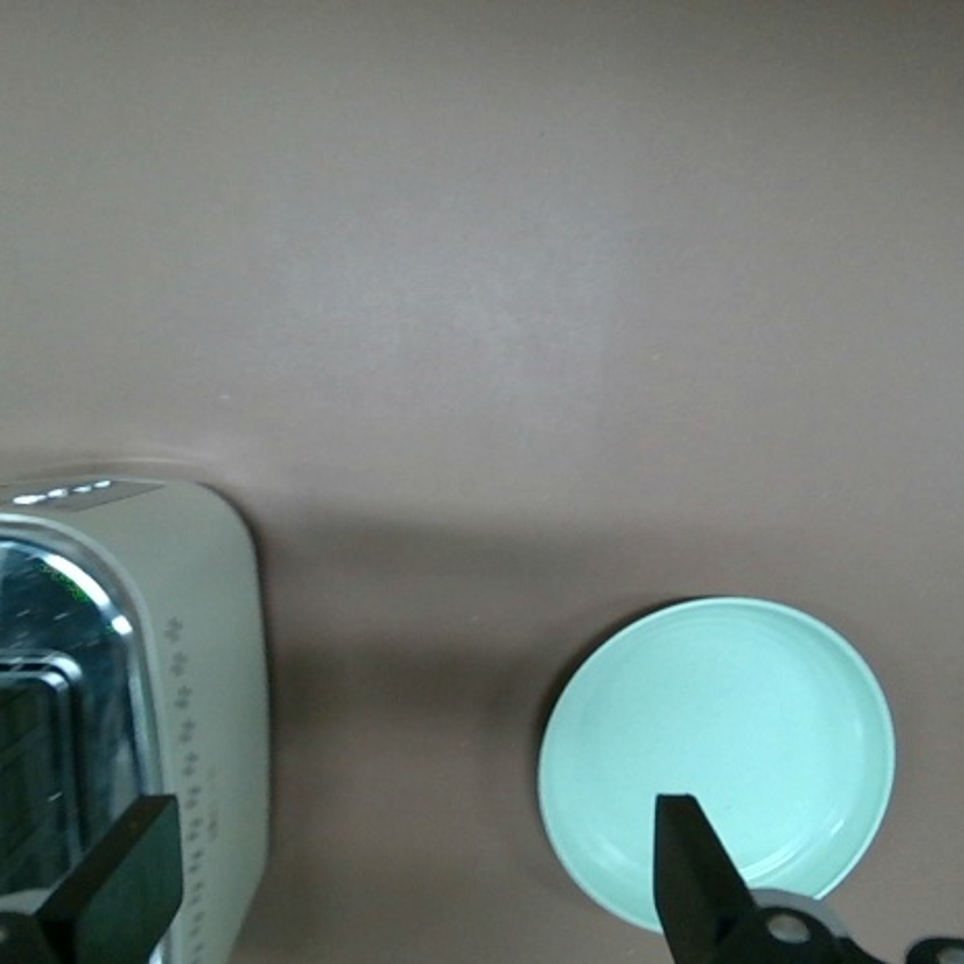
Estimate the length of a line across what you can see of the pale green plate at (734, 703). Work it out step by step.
True size ~ 20.0 cm
Edges: (539, 792), (891, 721)
Apparent size = sqrt((891 - 539)**2 + (792 - 721)**2) = 359 px
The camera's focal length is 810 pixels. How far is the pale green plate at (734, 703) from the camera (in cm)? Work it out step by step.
Depth = focal length * true size / apparent size = 810 * 20.0 / 359 = 45.1 cm
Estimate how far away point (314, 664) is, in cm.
45.2
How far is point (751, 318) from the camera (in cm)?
43.6
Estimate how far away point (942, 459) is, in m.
0.449
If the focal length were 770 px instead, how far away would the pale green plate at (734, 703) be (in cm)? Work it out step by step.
Depth = focal length * true size / apparent size = 770 * 20.0 / 359 = 42.9 cm
